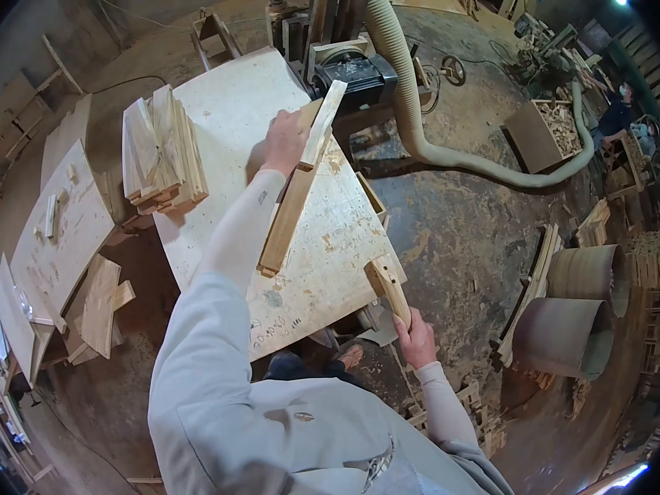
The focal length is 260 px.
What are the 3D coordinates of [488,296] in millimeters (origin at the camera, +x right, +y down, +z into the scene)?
(1206, 367, 1635)

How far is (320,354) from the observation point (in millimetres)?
1474

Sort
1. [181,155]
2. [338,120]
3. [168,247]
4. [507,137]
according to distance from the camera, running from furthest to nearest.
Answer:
[507,137]
[338,120]
[168,247]
[181,155]

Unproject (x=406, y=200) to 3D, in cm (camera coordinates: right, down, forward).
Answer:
(51.1, -31.3, 161.8)

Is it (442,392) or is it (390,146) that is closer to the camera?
(442,392)

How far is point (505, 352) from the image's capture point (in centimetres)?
148.6

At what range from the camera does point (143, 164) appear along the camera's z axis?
14.41 inches

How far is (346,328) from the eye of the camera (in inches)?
32.51

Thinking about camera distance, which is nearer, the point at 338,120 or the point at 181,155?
the point at 181,155

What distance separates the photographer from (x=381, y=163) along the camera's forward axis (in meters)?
1.605

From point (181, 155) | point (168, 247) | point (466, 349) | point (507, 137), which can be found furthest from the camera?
point (507, 137)

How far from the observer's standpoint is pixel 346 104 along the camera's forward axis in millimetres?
1089

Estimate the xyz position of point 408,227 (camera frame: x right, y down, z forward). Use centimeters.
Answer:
(50.2, -12.6, 158.5)

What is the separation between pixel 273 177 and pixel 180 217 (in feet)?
0.924

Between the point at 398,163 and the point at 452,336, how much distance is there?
4.155 feet

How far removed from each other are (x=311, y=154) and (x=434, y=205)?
52.07 inches

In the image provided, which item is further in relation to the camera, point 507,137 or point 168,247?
point 507,137

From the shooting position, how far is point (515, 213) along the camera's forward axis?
68.80 inches

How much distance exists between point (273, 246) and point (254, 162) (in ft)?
0.704

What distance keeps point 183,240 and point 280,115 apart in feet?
1.208

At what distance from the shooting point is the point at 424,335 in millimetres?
529

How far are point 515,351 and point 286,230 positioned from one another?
80.37 inches

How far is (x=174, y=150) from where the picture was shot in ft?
1.315
